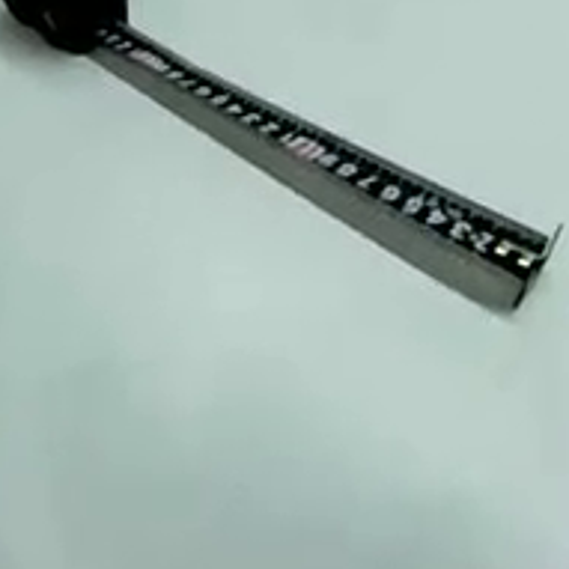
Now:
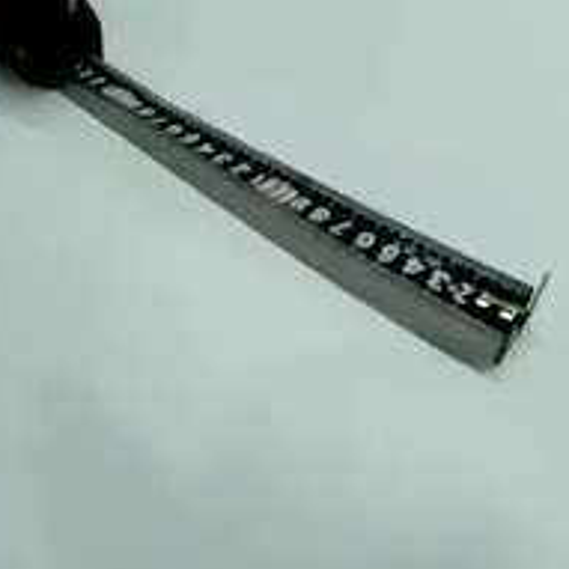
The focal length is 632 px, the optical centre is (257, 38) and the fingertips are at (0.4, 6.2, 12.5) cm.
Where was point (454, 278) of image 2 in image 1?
[475, 228]
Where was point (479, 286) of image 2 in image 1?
[498, 235]
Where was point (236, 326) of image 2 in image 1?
[269, 275]
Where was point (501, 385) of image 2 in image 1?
[518, 329]
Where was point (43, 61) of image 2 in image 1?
[70, 27]
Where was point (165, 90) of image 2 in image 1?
[191, 54]
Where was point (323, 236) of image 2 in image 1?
[350, 190]
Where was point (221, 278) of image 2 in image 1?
[253, 231]
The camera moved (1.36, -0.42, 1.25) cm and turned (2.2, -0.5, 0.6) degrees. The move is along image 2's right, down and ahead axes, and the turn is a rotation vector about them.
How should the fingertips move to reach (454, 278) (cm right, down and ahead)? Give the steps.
In image 1: (475, 228)
Lens distortion: noticeable, but triangulation still works here
With the camera's turn undone = (475, 228) rotated by (-2.2, 0.5, -0.6) degrees = (486, 253)
Shift in x = 486 - 454 = 32 px
Pixels from centre = 486 - 257 = 229 px
Depth = (focal length * move right - pixels from centre * move ahead) / shift = (632 * 1.36 - 229 * 1.25) / 32 = (859.52 - 286.25) / 32 = 573.27 / 32 = 17.9 cm
Right of the camera ~ 6.1 cm
Down from the camera ~ 7.4 cm
Offset = (right, down, depth) - fingertips = (6.1, 7.4, 17.9) - (0.4, 6.2, 12.5) = (5.7, 1.2, 5.4) cm
Between the fingers? no
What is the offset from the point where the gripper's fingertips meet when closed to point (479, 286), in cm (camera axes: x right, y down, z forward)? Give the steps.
In image 1: (498, 235)
Lens distortion: noticeable, but triangulation still works here
With the camera's turn undone = (498, 235) rotated by (-2.2, 0.5, -0.6) degrees = (510, 260)
Shift in x = 510 - 479 = 31 px
Pixels from centre = 510 - 257 = 253 px
Depth = (focal length * move right - pixels from centre * move ahead) / shift = (632 * 1.36 - 253 * 1.25) / 31 = (859.52 - 316.25) / 31 = 543.27 / 31 = 17.5 cm
Right of the camera ~ 6.8 cm
Down from the camera ~ 7.6 cm
Offset = (right, down, depth) - fingertips = (6.8, 7.6, 17.5) - (0.4, 6.2, 12.5) = (6.4, 1.4, 5.0) cm
Between the fingers? no
